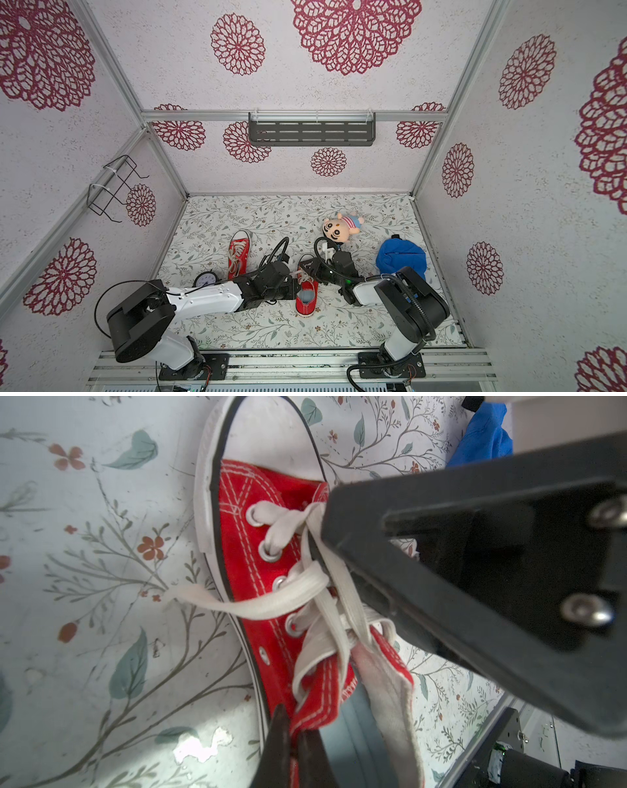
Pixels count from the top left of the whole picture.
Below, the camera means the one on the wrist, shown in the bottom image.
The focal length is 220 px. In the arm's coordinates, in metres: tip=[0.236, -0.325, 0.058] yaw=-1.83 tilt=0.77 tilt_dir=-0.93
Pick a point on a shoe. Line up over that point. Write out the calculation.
Shoe: at (245, 559)
Going straight down, the gripper lands at: (260, 686)
Error right in the image ≈ -0.023 m
Error up in the image ≈ 0.063 m
Image right, in the arm's axes = (cos(yaw), sin(yaw)) = (cos(-1.83), sin(-1.83)) = (-0.256, -0.967)
Image up, in the arm's axes = (-sin(yaw), cos(yaw)) = (0.967, -0.256)
Move = error right * image right + error up * image up = -0.023 * (-0.256, -0.967) + 0.063 * (0.967, -0.256) = (0.067, 0.006) m
Target = tip + move = (0.236, -0.325) + (0.067, 0.006) = (0.303, -0.319) m
Length of the move = sqrt(0.067^2 + 0.006^2) = 0.067 m
Lined up before the move (within 0.02 m)? 0.067 >= 0.02, so no
